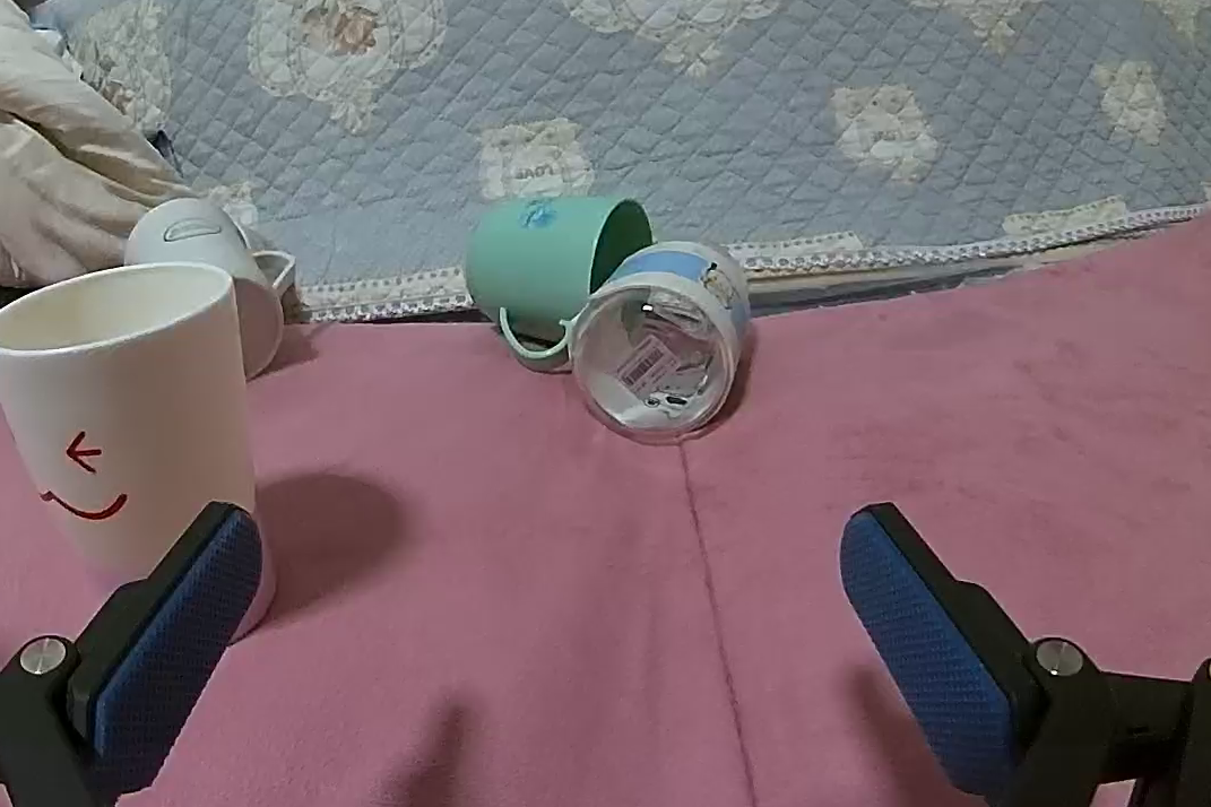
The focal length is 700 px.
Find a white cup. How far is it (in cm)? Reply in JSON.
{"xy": [117, 378], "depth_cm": 14.0}
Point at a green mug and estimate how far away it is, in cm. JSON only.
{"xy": [538, 254], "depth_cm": 38.5}
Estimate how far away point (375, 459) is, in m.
0.291
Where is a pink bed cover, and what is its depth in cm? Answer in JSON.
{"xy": [563, 723], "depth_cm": 16.6}
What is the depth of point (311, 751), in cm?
14.6
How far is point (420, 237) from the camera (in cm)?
53.3
